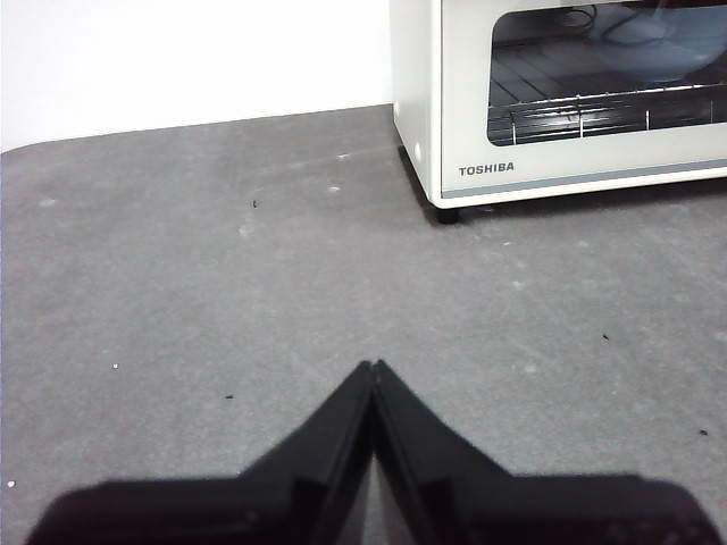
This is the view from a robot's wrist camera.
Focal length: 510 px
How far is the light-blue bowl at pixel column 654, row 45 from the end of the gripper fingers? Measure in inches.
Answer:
14 inches from the fingertips.
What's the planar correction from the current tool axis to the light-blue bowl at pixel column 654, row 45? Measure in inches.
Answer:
Shift 7 inches to the right and 4 inches up.
